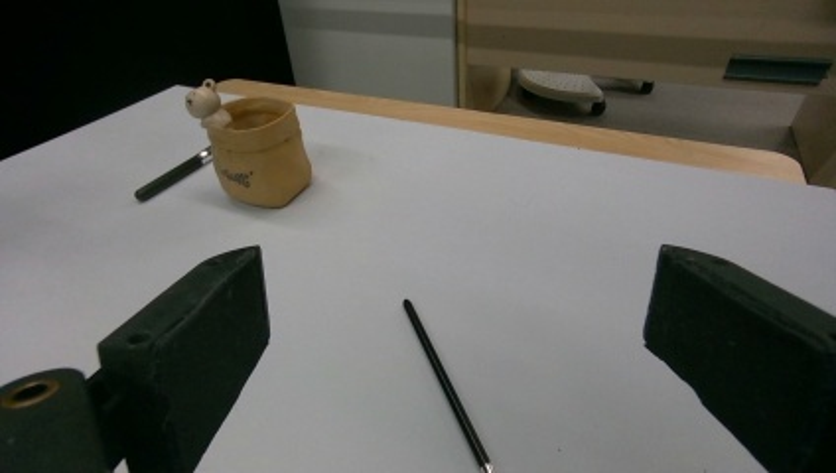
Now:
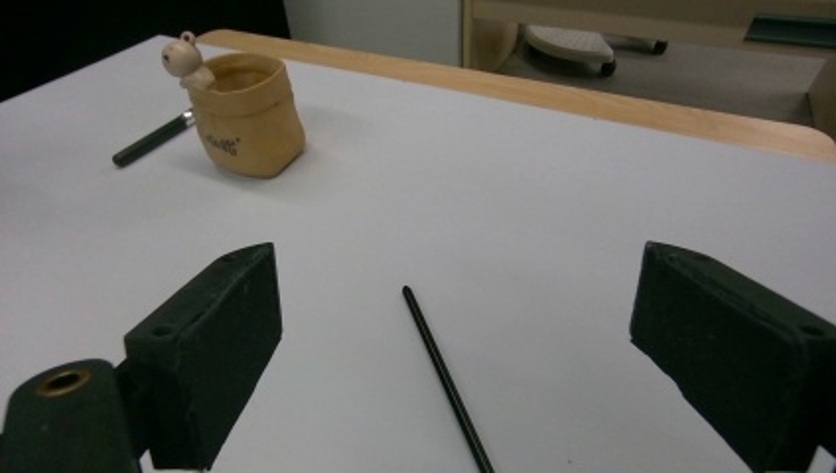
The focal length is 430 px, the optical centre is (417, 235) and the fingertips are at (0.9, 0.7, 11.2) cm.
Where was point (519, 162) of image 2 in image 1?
[511, 189]
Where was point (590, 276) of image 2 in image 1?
[586, 290]
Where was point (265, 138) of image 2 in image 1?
[275, 171]
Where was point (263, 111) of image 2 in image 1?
[274, 147]
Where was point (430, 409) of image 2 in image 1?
[431, 411]
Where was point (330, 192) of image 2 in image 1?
[335, 219]
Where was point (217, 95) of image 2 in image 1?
[234, 133]
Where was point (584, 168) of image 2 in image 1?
[571, 193]
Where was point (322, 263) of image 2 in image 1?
[326, 281]
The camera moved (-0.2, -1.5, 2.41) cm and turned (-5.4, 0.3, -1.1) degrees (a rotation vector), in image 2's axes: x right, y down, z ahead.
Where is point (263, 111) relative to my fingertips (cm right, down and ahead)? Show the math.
Same point in image 1: (274, 147)
Lens distortion: small
Without the rotation = (274, 147) rotated by (5.4, -0.3, 1.1) degrees = (270, 101)
Parallax in y = 101 - 111 = -10 px
Pixels from centre = 101 - 235 = -134 px
Depth = (focal length * move down - pixels from centre * move ahead) / parallax = (430 * (-1.5) - (-134) * 2.41) / (-10) = (-645 - (-322.94)) / (-10) = -322.06 / (-10) = 32.2 cm
Right of the camera = (x - centre x) * depth / focal length = (263 - 417) * 32.2 / 430 = -11.5 cm
Down from the camera = (y - centre y) * depth / focal length = (111 - 235) * 32.2 / 430 = -9.3 cm
Offset = (right, down, depth) - fingertips = (-11.5, -9.3, 32.2) - (0.9, 0.7, 11.2) = (-12.4, -10.0, 21.0) cm
Would closing now pinch that exact spot? no
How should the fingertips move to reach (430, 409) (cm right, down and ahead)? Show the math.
Same point in image 1: (431, 411)
Lens distortion: small
Without the rotation = (431, 411) rotated by (5.4, -0.3, 1.1) degrees = (425, 365)
Parallax in y = 365 - 409 = -44 px
Pixels from centre = 365 - 235 = 130 px
Depth = (focal length * move down - pixels from centre * move ahead) / parallax = (430 * (-1.5) - 130 * 2.41) / (-44) = (-645 - 313.3) / (-44) = -958.3 / (-44) = 21.8 cm
Right of the camera = (x - centre x) * depth / focal length = (430 - 417) * 21.8 / 430 = 0.7 cm
Down from the camera = (y - centre y) * depth / focal length = (409 - 235) * 21.8 / 430 = 8.8 cm
Offset = (right, down, depth) - fingertips = (0.7, 8.8, 21.8) - (0.9, 0.7, 11.2) = (-0.2, 8.1, 10.6) cm
Would closing now pinch that exact spot? no
